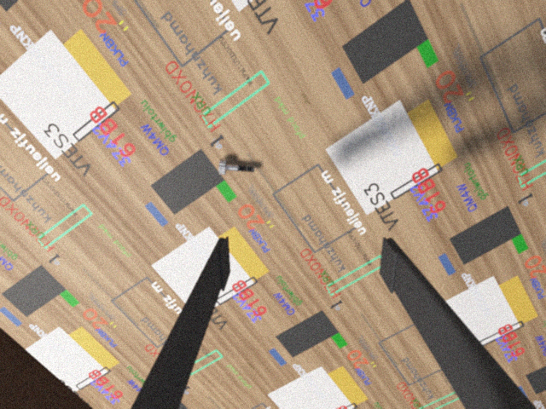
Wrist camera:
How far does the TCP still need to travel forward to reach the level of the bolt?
8.3 cm ahead.

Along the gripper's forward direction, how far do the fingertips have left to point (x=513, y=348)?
About 10.1 cm, forward only.

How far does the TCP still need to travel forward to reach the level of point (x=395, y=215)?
9.6 cm in the pointing direction.

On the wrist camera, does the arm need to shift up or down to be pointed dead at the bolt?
It has to go up to point at the bolt.

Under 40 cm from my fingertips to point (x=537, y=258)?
Yes

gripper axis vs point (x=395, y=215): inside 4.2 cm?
No

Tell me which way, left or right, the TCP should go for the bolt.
That's left.

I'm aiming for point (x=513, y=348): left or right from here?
Confirmed: right.

